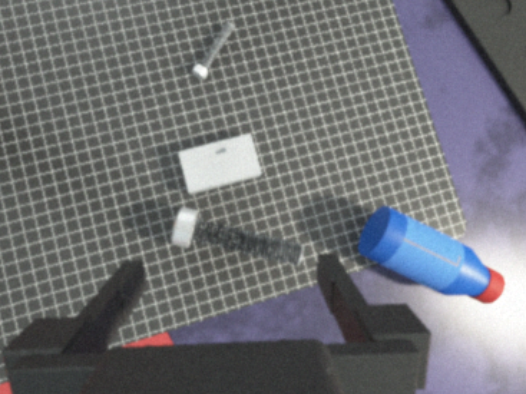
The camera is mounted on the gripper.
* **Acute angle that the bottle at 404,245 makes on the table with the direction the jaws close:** 28 deg
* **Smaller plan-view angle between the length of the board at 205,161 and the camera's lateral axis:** 16 deg
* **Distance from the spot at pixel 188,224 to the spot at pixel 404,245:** 16.6 centimeters
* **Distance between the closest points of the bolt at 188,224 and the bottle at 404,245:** 4.9 centimeters
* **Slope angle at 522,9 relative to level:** 0 deg
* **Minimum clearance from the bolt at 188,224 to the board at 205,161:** 1.3 centimeters
